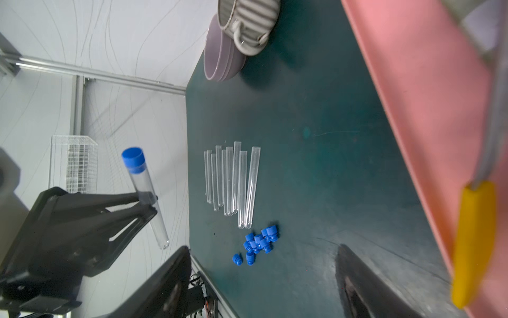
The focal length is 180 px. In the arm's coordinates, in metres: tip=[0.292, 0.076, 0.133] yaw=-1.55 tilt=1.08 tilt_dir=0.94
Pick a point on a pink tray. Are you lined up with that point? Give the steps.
Pink tray: pixel (429, 72)
Where the gripper would land if lowered straight down: (376, 222)
Error right in the image ≈ 0.046 m
Error up in the image ≈ 0.114 m
Image right, in the arm's axes = (cos(yaw), sin(yaw)) = (cos(-1.55), sin(-1.55)) = (0.021, -1.000)
Image up, in the arm's axes = (-sin(yaw), cos(yaw)) = (1.000, 0.021)
Move = error right × image right + error up × image up = 0.046 × (0.021, -1.000) + 0.114 × (1.000, 0.021) = (0.115, -0.044) m
Target = tip + move = (0.292, 0.076) + (0.115, -0.044) = (0.407, 0.032) m
Length of the move = √(0.115² + (-0.044)²) = 0.123 m
Lined up (within 0.02 m)? 0.123 ≥ 0.02, so no
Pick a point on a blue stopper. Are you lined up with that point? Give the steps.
Blue stopper: pixel (133, 156)
Where the gripper would land if lowered straight down: (376, 222)
Error right in the image ≈ -0.098 m
Error up in the image ≈ 0.054 m
Image right, in the arm's axes = (cos(yaw), sin(yaw)) = (cos(-1.55), sin(-1.55)) = (0.021, -1.000)
Image up, in the arm's axes = (-sin(yaw), cos(yaw)) = (1.000, 0.021)
Move = error right × image right + error up × image up = -0.098 × (0.021, -1.000) + 0.054 × (1.000, 0.021) = (0.052, 0.099) m
Target = tip + move = (0.292, 0.076) + (0.052, 0.099) = (0.344, 0.175) m
Length of the move = √(0.052² + 0.099²) = 0.112 m
Lined up (within 0.02 m)? 0.112 ≥ 0.02, so no
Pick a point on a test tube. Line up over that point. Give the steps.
Test tube: pixel (256, 149)
Where the gripper would land if lowered straight down: (376, 222)
Error right in the image ≈ -0.200 m
Error up in the image ≈ 0.084 m
Image right, in the arm's axes = (cos(yaw), sin(yaw)) = (cos(-1.55), sin(-1.55)) = (0.021, -1.000)
Image up, in the arm's axes = (-sin(yaw), cos(yaw)) = (1.000, 0.021)
Move = error right × image right + error up × image up = -0.200 × (0.021, -1.000) + 0.084 × (1.000, 0.021) = (0.080, 0.202) m
Target = tip + move = (0.292, 0.076) + (0.080, 0.202) = (0.372, 0.278) m
Length of the move = √(0.080² + 0.202²) = 0.217 m
Lined up already (within 0.02 m)? 0.217 ≥ 0.02, so no
